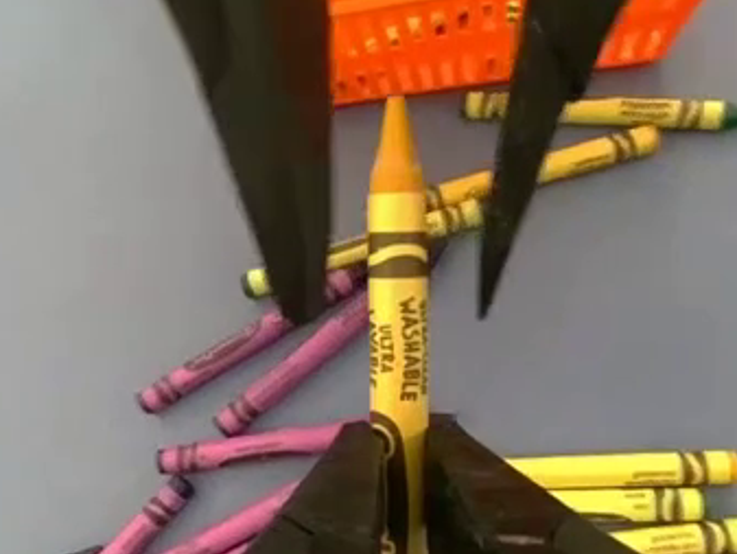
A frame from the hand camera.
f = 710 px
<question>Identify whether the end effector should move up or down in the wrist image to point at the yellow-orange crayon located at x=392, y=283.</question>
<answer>Up</answer>
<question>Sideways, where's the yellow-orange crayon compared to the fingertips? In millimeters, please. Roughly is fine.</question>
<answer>Left 2 millimeters</answer>
